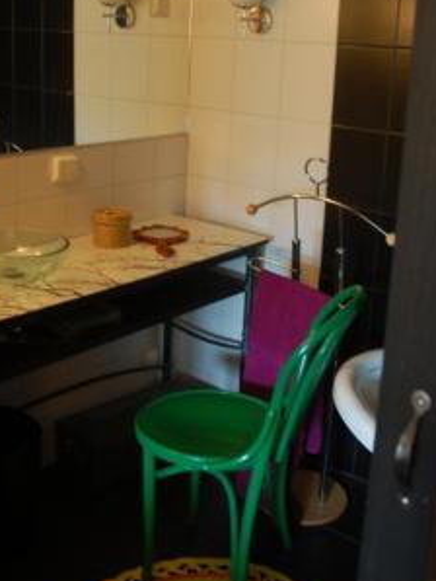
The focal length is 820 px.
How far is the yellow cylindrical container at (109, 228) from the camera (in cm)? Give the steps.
Edge pixels: (111, 207), (111, 249)
Real size ≈ 12.7 cm
Size in the image = 249 - 207 = 42 px
Depth = focal length * real size / size in the image = 820 * 12.7 / 42 = 248.0 cm
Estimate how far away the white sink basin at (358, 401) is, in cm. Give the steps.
Edge pixels: (380, 348), (369, 452)
Real size ≈ 20.1 cm
Size in the image = sqrt((380 - 369)^2 + (452 - 348)^2) = 105 px
Depth = focal length * real size / size in the image = 820 * 20.1 / 105 = 157.0 cm
